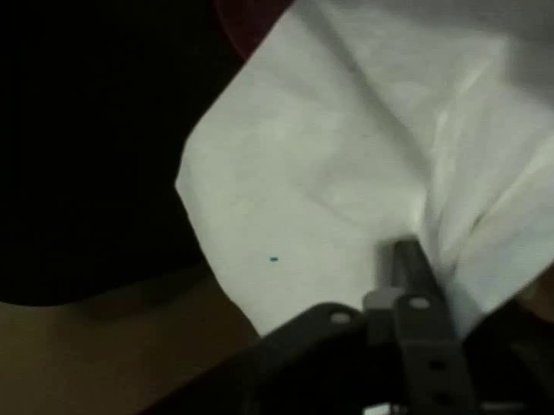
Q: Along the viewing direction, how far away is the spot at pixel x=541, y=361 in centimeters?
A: 9.5 cm.
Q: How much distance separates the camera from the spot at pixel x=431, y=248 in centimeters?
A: 15.4 cm.
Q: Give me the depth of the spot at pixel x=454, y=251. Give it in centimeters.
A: 14.4 cm.
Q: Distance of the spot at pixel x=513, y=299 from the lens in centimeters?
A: 12.5 cm.
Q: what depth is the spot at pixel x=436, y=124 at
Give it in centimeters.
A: 16.4 cm.
